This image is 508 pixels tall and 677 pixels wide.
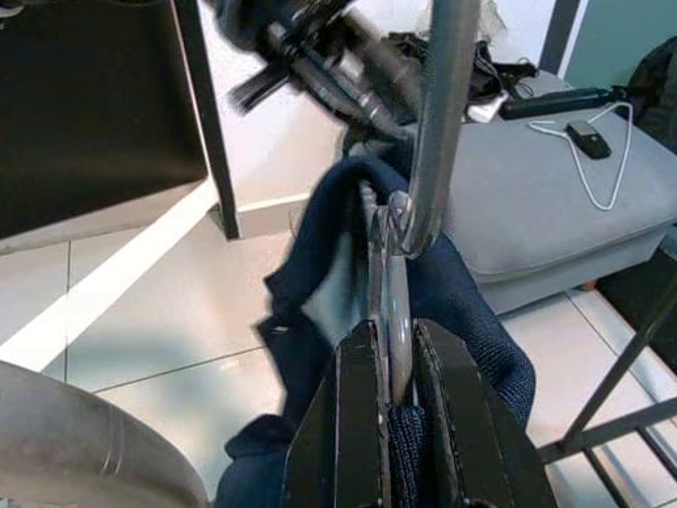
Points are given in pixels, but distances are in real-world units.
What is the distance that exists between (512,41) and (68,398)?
1.134m

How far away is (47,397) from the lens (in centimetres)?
39.4

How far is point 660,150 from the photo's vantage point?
990mm

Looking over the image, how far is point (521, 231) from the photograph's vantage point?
86.0 cm

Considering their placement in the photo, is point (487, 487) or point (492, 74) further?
point (492, 74)

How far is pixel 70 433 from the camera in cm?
39.9

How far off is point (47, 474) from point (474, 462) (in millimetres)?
421

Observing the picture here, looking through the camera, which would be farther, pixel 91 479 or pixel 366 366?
pixel 91 479

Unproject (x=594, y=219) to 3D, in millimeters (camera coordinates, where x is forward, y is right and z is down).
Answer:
(874, 433, -58)

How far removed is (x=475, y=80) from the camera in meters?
1.034

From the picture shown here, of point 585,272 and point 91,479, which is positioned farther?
point 585,272

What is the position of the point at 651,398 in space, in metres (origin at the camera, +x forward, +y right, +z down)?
(0.982, 0.600, 0.276)

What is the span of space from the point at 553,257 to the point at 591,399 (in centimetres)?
24.4

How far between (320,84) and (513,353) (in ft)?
0.511

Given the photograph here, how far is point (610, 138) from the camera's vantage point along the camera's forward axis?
1.003 meters

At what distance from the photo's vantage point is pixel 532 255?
85.0 cm

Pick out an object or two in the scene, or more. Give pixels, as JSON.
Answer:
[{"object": "hook", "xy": [446, 88]}]

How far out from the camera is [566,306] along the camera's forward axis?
1.146 meters
